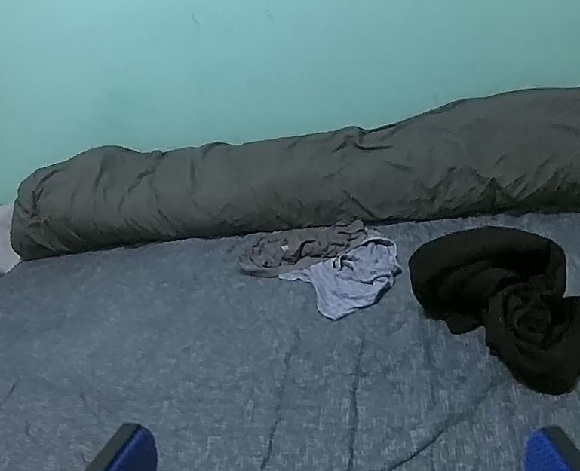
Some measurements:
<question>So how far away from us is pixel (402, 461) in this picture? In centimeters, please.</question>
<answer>~51.0 cm</answer>
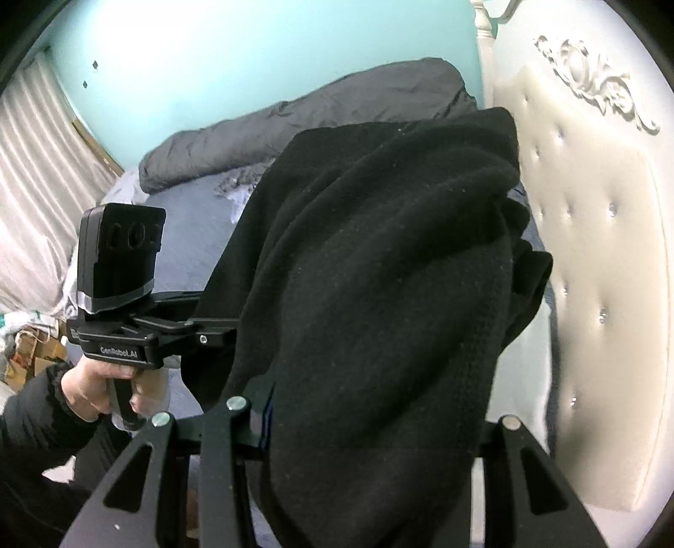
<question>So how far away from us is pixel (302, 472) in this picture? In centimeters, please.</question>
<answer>~6.7 cm</answer>
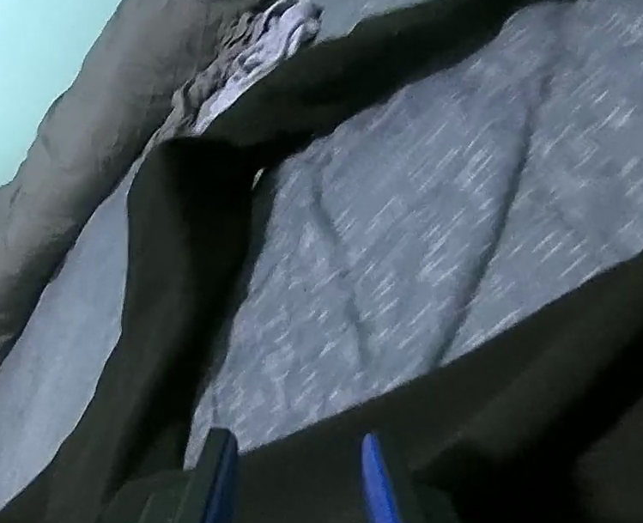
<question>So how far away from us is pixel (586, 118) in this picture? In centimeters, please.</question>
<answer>~19.8 cm</answer>
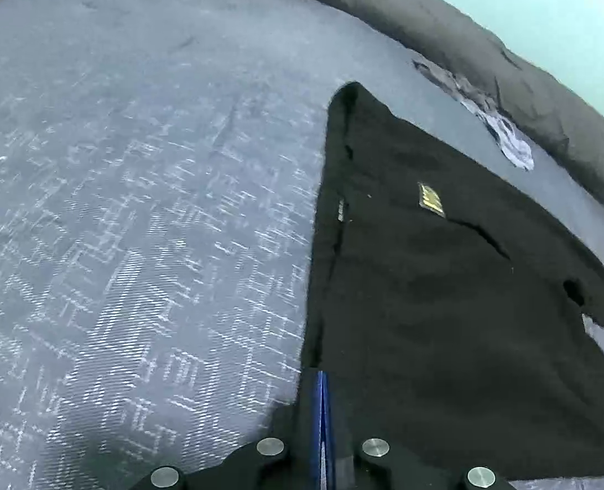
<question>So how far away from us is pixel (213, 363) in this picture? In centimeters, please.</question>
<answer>~14.6 cm</answer>
